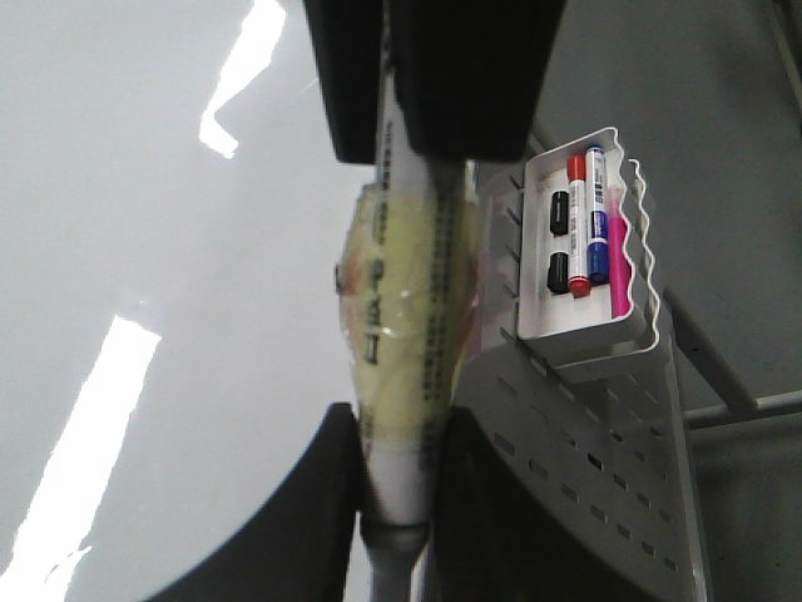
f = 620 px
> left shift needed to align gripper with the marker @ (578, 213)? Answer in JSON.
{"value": false}
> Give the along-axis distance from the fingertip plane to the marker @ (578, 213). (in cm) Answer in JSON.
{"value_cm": 39.7}
